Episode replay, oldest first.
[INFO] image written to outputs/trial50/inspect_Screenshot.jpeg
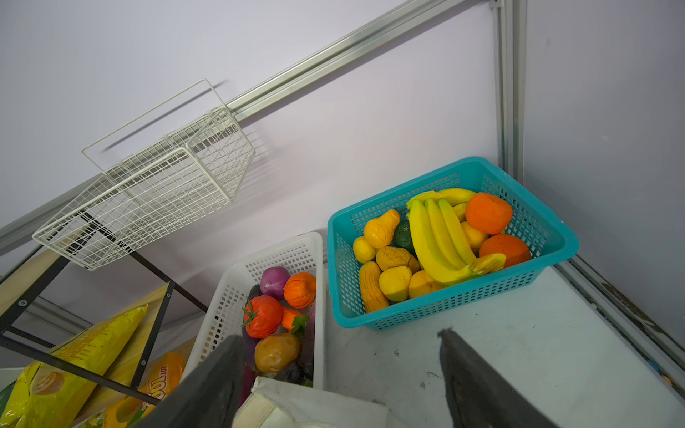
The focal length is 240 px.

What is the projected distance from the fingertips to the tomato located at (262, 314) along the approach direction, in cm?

26.2 cm.

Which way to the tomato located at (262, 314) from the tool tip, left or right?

Left.

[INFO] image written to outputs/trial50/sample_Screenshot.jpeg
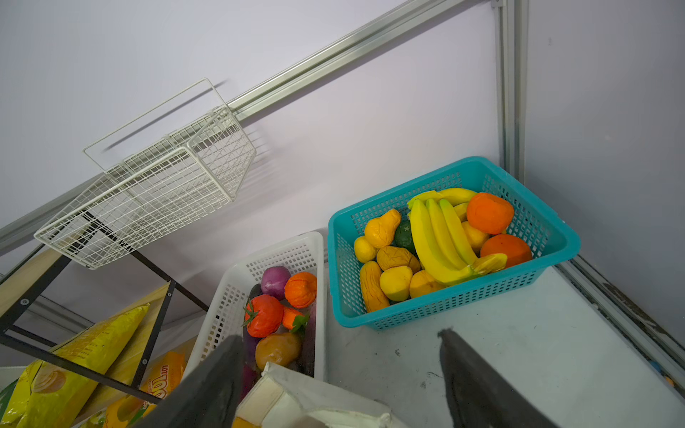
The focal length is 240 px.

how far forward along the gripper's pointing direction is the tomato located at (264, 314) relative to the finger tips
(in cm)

26.1 cm.

